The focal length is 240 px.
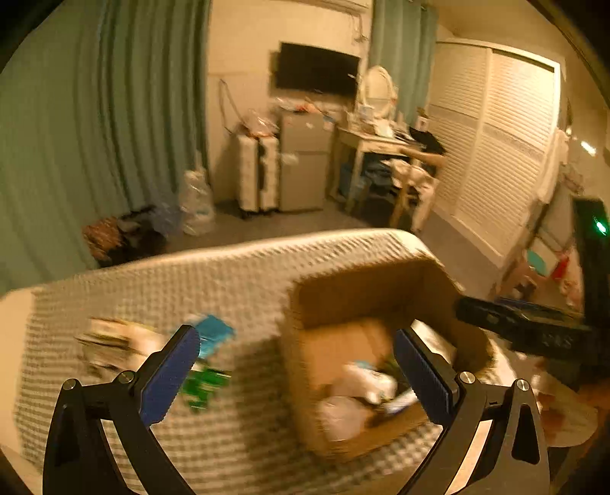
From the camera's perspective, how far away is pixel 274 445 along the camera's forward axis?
255 millimetres

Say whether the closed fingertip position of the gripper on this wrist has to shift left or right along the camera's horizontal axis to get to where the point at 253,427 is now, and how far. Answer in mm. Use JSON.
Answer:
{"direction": "left", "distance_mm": 61}

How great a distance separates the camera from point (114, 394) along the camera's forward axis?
0.166 ft

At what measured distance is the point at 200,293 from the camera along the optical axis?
0.44 meters

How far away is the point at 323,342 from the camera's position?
0.39 meters

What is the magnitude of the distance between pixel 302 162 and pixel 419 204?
0.94 m

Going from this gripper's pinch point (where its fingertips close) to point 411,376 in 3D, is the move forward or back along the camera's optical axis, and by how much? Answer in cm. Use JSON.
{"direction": "back", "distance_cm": 4.7}

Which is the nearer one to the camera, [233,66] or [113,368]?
[113,368]

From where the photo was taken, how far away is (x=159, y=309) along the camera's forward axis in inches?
15.90

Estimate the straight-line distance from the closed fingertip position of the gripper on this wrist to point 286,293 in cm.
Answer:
33.2

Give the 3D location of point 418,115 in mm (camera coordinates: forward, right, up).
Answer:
(1897, 1296, 1541)

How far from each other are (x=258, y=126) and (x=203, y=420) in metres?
1.65

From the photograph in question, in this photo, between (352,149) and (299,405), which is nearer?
(299,405)

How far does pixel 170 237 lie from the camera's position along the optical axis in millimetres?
1529

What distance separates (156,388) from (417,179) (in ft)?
5.77

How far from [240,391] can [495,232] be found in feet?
7.55

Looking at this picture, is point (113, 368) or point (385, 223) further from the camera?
point (385, 223)

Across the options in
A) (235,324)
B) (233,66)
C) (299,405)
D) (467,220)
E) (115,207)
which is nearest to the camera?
(299,405)

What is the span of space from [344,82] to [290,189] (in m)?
1.09

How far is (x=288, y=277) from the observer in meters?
0.49

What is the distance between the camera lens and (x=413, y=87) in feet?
5.49

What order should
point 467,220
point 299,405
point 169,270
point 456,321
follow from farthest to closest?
point 467,220 > point 169,270 > point 456,321 > point 299,405

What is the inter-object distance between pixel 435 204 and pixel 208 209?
7.354ft

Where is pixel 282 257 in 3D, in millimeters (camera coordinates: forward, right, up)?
(525, -31, 6)

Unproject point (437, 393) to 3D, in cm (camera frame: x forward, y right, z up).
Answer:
(6.3, 5.0, -4.7)

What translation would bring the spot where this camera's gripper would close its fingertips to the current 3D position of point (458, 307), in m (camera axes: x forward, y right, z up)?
(0.018, 0.126, -0.002)

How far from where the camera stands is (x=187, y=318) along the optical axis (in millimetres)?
400
